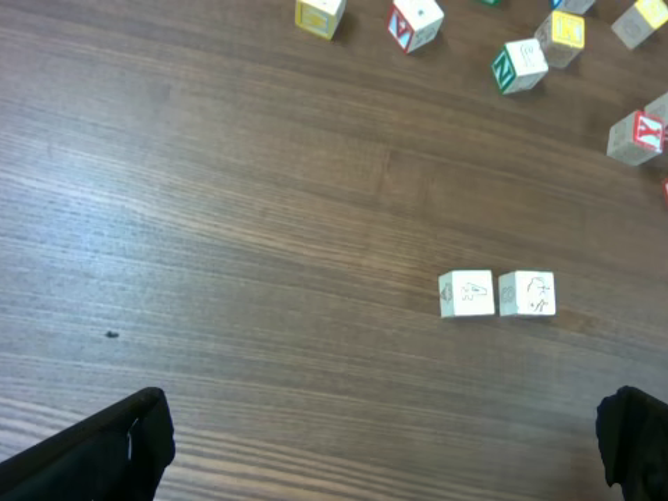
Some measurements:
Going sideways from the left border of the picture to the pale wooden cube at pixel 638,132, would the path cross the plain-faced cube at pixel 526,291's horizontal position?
yes
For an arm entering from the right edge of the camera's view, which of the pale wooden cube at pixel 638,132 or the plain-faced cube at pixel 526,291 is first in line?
the pale wooden cube
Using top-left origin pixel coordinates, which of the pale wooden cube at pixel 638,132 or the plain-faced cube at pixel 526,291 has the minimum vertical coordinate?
the pale wooden cube
